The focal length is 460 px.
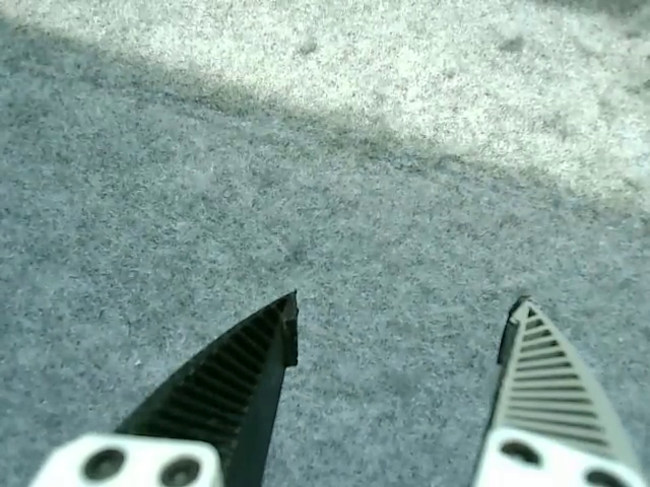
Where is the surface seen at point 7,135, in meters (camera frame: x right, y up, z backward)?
(-0.133, 0.046, -0.193)

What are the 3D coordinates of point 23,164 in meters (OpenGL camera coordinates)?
(-0.125, 0.033, -0.190)

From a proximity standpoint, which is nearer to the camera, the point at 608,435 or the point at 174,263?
the point at 608,435

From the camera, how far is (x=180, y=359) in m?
0.174

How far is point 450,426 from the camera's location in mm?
168

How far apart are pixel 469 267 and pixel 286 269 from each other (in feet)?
0.232

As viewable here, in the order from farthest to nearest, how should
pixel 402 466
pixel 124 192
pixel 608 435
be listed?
pixel 124 192 > pixel 402 466 > pixel 608 435

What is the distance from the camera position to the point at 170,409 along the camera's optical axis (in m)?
0.086

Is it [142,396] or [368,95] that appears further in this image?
[368,95]

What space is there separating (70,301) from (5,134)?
0.257 ft

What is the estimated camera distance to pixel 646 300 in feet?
0.570

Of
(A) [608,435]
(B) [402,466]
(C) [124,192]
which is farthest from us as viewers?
(C) [124,192]

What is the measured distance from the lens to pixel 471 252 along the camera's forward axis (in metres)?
0.178

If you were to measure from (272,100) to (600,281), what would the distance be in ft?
0.487

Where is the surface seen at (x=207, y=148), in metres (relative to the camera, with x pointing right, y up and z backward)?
(-0.048, 0.039, -0.190)

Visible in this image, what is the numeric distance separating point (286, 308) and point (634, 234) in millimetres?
143

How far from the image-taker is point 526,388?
0.091m

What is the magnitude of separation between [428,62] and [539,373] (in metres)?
0.144

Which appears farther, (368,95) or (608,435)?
(368,95)

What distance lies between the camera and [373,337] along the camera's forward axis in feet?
0.569

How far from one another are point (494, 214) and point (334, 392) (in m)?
0.092

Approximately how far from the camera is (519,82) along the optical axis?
192 millimetres

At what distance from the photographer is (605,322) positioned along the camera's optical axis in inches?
6.80
